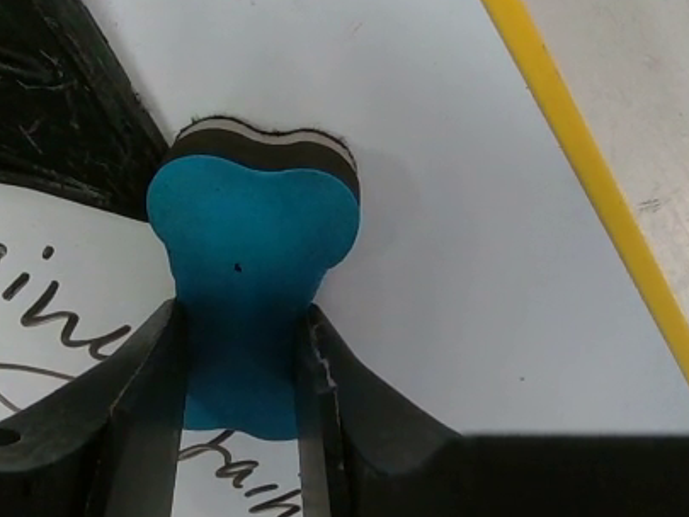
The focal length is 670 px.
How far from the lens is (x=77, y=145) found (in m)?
0.12

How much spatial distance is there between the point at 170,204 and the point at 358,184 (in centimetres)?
3.5

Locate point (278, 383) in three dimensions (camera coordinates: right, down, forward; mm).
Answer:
(-14, 26, 140)

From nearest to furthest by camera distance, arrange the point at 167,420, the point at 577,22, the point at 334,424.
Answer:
the point at 334,424
the point at 167,420
the point at 577,22

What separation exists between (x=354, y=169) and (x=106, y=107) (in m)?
0.05

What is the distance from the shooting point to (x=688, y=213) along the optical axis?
0.24 m

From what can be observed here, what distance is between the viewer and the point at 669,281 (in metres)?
0.24

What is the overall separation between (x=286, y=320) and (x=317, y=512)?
4.3 centimetres

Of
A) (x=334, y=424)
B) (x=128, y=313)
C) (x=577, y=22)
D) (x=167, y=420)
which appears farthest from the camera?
(x=577, y=22)

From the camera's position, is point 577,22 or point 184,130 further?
point 577,22

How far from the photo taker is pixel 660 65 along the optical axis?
23.6cm

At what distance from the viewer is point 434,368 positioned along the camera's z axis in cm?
17.0

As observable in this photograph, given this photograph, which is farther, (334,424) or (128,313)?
(128,313)

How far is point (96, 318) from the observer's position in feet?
0.52

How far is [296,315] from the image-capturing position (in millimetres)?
131

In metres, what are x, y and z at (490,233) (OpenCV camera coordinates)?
(0.031, -0.005, 0.149)

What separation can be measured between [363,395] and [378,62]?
0.06 m

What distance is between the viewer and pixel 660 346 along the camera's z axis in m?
0.17

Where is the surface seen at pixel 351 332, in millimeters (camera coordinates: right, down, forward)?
(1, 18, 161)

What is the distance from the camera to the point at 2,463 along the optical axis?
58mm

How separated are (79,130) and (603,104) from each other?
0.19 m
